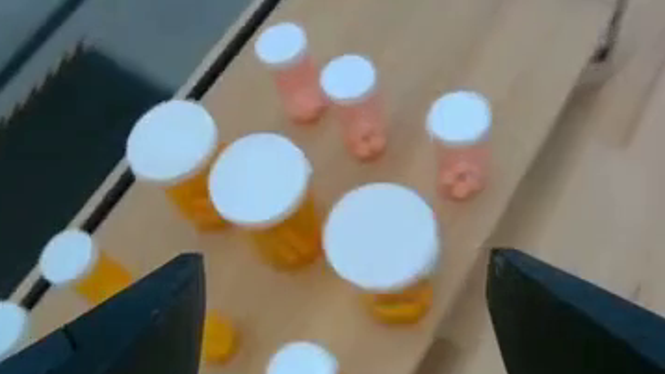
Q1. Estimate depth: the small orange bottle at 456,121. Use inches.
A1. 10.5

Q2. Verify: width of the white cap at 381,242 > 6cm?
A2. No.

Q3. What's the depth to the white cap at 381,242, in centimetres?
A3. 24.1

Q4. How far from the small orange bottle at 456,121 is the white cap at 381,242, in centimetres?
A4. 6.7

